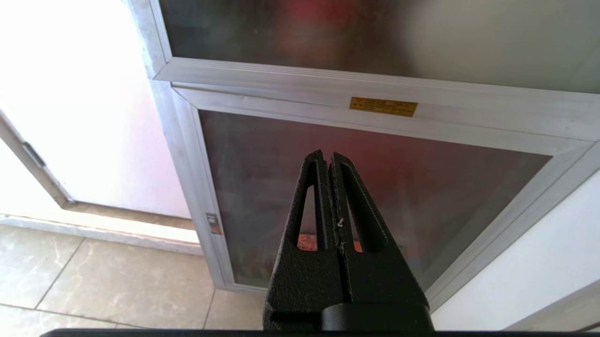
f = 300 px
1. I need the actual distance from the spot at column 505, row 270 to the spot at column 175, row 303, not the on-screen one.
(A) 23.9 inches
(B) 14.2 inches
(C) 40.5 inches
(C) 40.5 inches
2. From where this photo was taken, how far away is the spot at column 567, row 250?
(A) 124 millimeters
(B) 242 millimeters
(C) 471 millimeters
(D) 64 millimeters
(C) 471 millimeters
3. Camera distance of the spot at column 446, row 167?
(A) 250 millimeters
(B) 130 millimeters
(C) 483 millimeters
(C) 483 millimeters
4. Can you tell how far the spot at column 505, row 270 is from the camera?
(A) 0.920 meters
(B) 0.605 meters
(B) 0.605 meters
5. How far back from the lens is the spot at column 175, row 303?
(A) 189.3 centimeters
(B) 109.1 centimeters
(B) 109.1 centimeters
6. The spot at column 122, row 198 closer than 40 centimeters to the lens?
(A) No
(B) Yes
(A) No
